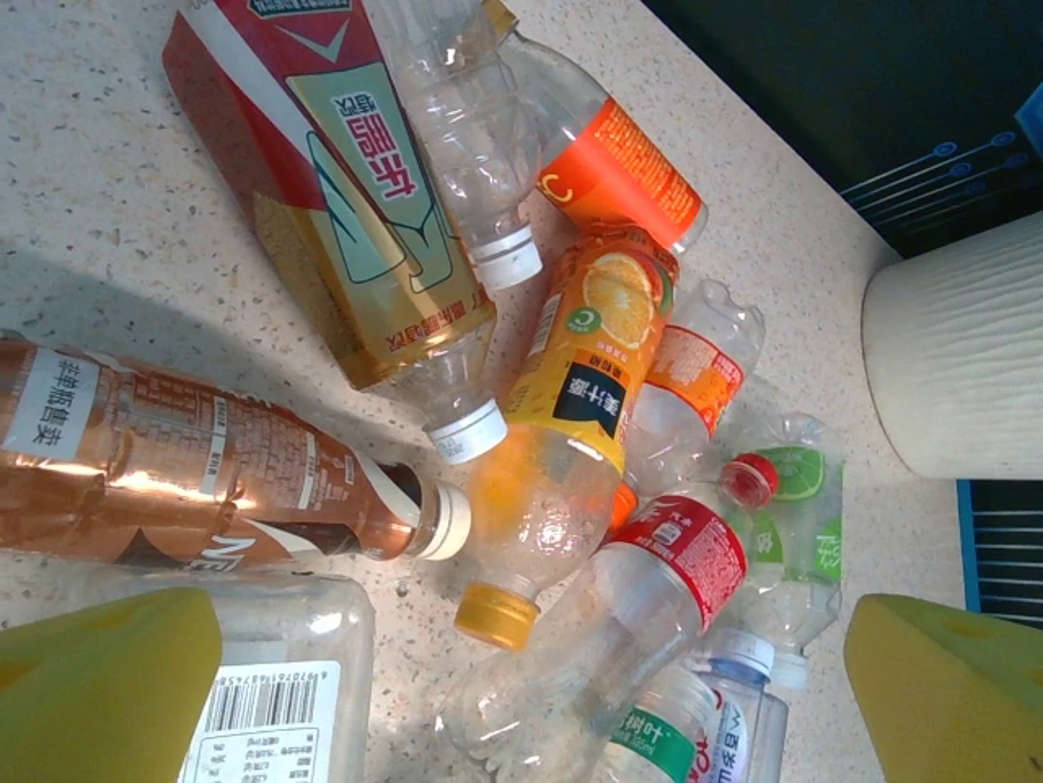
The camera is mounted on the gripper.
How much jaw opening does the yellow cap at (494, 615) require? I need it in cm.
1.9 centimeters

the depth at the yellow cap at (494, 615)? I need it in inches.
9.5 inches

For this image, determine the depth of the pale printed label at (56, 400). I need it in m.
0.148 meters

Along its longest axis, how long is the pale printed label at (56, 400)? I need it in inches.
1.0 inches

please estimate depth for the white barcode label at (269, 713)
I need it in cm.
17.7 centimeters

